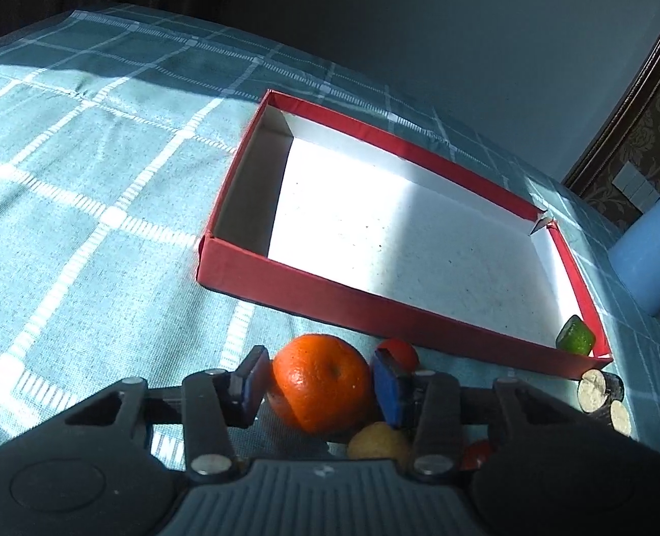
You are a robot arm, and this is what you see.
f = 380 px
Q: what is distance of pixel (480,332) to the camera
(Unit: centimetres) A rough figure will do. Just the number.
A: 20
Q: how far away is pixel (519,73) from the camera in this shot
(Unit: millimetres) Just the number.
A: 914
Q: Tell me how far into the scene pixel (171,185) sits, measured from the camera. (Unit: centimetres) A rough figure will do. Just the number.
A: 22
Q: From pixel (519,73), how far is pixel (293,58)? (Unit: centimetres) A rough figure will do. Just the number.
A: 80
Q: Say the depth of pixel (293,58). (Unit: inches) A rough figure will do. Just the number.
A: 19
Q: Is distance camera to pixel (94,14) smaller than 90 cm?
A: Yes.
